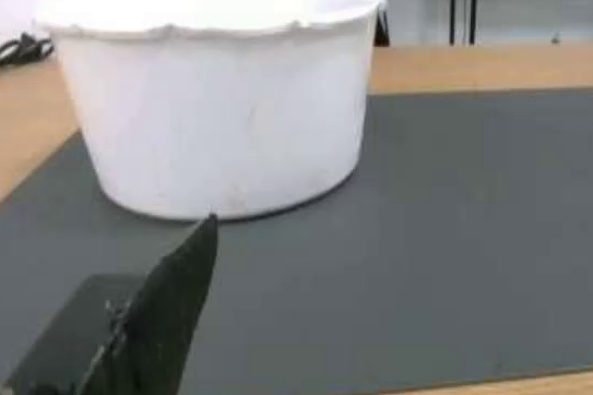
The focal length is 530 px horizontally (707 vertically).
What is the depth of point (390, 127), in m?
0.499
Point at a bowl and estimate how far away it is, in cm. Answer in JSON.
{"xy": [215, 95], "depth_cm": 30.1}
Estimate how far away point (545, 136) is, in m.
0.477
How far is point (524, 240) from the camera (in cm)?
33.0
